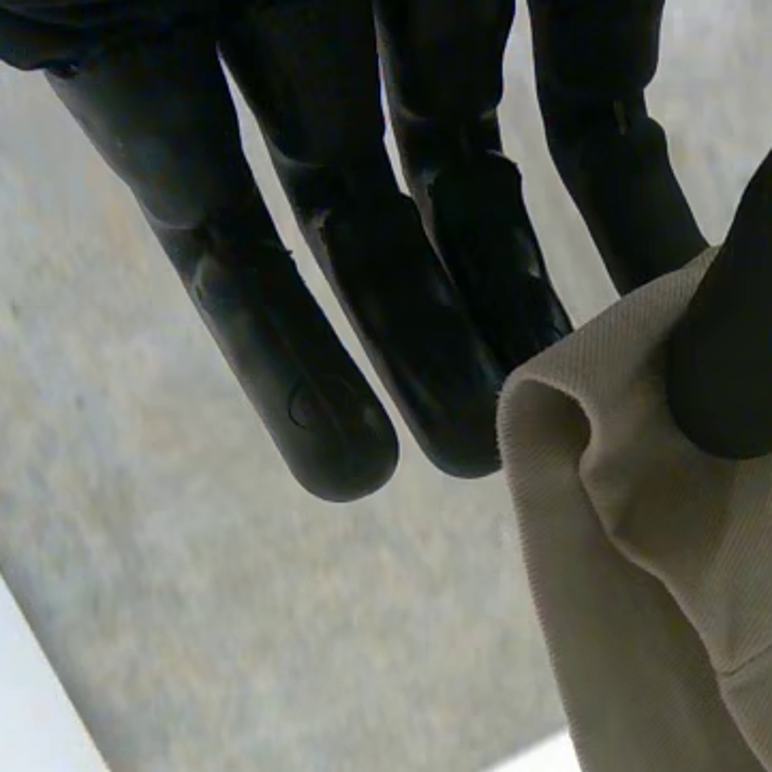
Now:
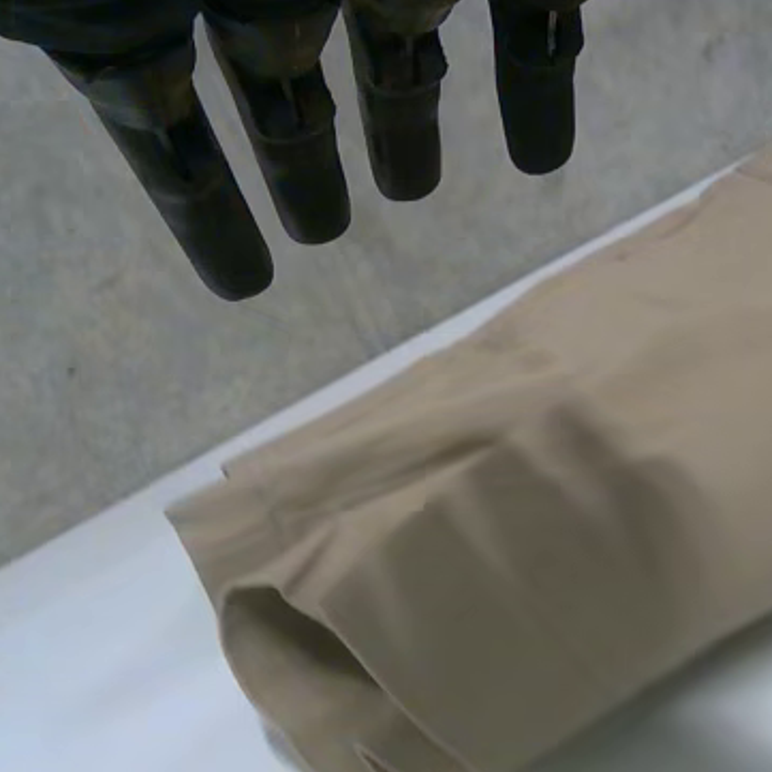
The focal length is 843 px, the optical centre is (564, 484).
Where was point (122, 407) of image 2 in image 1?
[535, 676]
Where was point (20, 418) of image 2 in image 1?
[465, 682]
